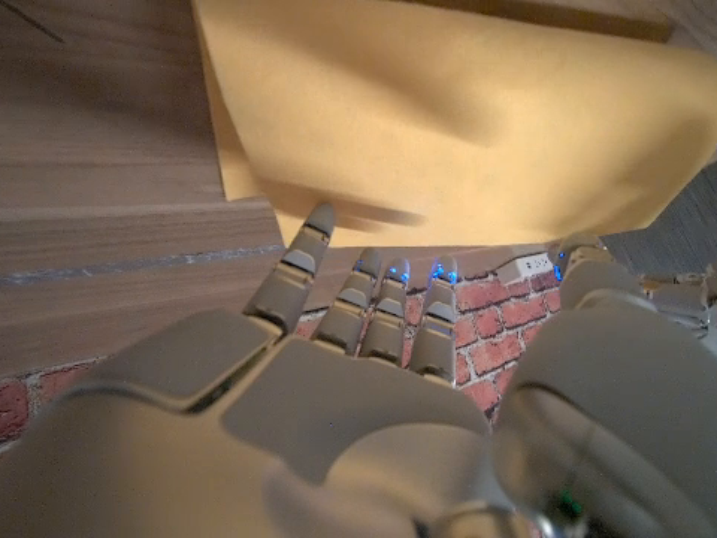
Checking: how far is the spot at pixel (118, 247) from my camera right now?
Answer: About 26.8 cm
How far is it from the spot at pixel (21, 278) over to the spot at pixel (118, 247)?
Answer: About 6.6 cm
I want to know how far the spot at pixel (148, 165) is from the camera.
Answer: About 20.1 cm
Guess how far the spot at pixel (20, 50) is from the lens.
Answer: About 13.8 cm
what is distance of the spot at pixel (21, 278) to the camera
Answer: About 27.2 cm
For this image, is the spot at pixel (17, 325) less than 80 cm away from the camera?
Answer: Yes
